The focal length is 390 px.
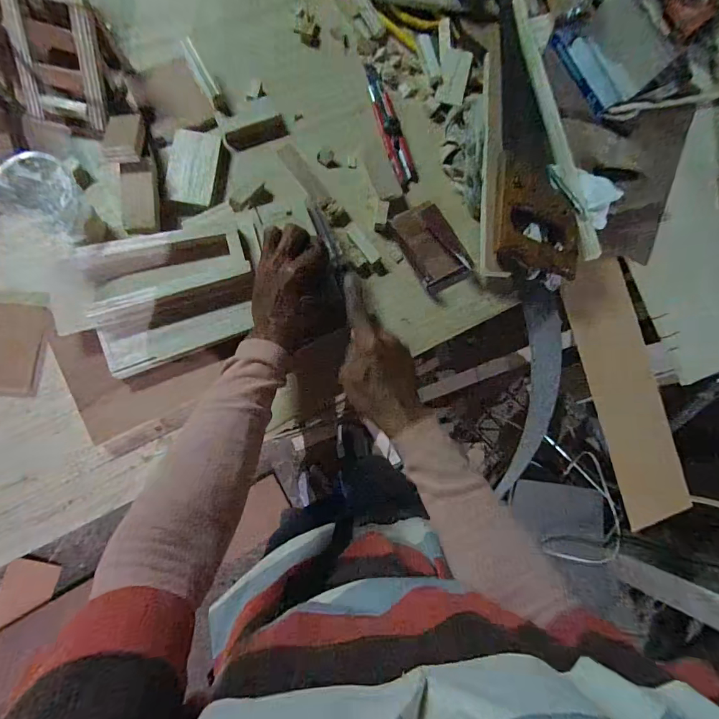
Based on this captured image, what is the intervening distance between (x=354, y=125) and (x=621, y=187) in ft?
1.182

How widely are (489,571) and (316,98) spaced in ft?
1.968

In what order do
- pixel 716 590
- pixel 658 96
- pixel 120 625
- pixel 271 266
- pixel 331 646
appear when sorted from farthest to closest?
pixel 716 590, pixel 658 96, pixel 271 266, pixel 331 646, pixel 120 625

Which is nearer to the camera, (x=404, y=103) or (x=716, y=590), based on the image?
(x=404, y=103)

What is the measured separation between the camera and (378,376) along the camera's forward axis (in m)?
0.372

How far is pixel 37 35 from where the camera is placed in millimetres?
444

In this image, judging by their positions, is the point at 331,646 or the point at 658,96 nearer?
the point at 331,646

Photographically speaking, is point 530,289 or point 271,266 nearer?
point 271,266

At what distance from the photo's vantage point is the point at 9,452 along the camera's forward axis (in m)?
0.424

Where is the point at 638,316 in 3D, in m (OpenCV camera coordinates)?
(0.398, -0.061, 0.550)

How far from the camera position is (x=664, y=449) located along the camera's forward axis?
55.0cm

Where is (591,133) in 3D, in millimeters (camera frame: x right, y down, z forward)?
(328, -319, 545)

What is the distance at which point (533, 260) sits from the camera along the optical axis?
19.33 inches

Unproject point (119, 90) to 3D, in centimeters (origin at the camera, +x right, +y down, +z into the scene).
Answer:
(-31.0, -34.8, 49.8)

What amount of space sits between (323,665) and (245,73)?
639 millimetres

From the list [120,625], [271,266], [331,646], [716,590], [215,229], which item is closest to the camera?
[120,625]

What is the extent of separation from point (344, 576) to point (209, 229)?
0.405 metres

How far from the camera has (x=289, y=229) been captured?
0.408 metres

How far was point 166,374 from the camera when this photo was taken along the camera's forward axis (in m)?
0.432

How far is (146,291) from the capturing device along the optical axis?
1.352 feet

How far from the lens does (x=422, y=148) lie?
535mm

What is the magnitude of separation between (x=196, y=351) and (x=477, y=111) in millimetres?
489

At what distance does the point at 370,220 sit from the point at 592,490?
82.5cm
